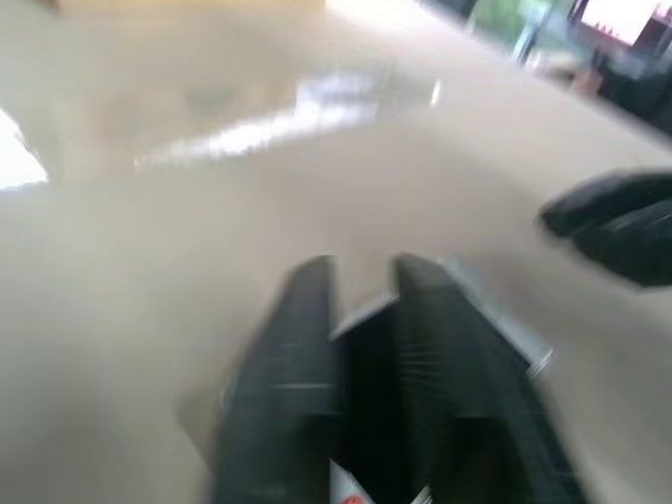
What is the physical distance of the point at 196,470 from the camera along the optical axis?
0.381 feet

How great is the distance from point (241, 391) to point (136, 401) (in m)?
0.07

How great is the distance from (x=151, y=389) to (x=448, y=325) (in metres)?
0.09

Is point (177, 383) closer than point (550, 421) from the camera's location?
No

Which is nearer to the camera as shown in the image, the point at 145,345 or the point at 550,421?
the point at 550,421

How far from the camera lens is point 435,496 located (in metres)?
0.07

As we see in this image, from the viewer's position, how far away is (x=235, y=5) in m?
0.37

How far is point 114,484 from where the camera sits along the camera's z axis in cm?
10.8

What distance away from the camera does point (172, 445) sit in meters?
0.12

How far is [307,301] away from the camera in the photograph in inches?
3.12

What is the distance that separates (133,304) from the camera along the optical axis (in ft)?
0.48

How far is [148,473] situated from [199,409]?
2.1 centimetres

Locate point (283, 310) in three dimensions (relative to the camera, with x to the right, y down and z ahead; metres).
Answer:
(-0.009, 0.010, 0.079)

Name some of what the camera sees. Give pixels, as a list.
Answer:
- white smartphone [362, 382]

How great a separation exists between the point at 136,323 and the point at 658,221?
16.0 cm

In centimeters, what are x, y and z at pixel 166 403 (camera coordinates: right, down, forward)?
(-4.6, 4.2, 12.6)

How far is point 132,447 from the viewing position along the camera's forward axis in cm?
11.5
